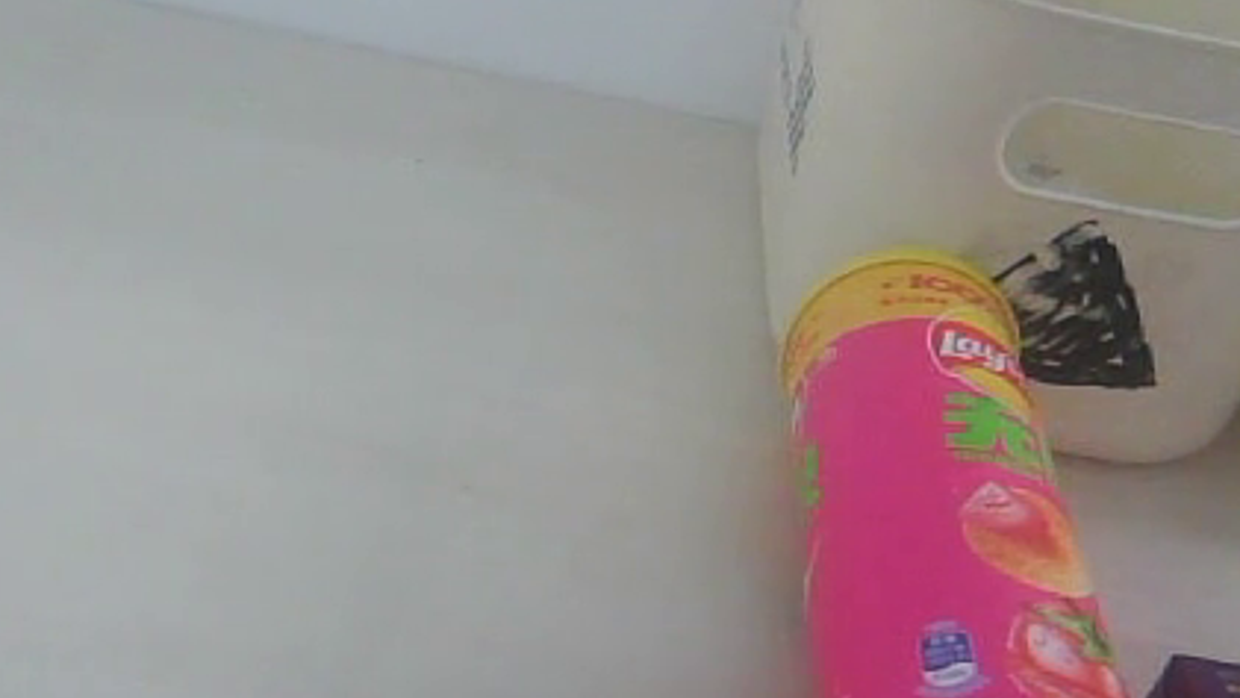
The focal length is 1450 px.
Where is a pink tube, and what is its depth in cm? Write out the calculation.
Pixel: (967, 614)
Opposite edges: (814, 685), (1092, 598)
Size in pixels = sqrt((1092 - 814)^2 + (685 - 598)^2) = 291 px
Real size: about 6.3 cm
Depth = focal length * real size / size in pixels = 1450 * 6.3 / 291 = 31.4 cm
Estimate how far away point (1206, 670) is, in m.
0.346
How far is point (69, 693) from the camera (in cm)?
33.4
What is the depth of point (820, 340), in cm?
41.7
